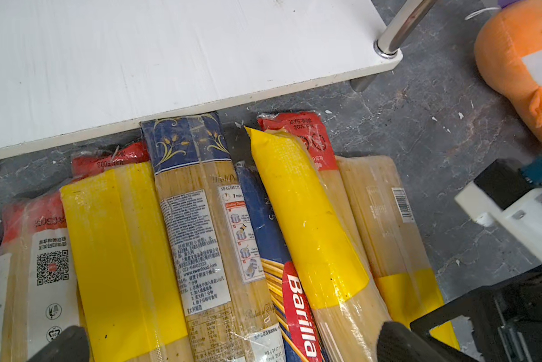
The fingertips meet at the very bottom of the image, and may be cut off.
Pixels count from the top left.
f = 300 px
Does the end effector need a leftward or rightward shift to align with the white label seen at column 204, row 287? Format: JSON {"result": "left"}
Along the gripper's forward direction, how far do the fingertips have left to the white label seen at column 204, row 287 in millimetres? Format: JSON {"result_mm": 110}
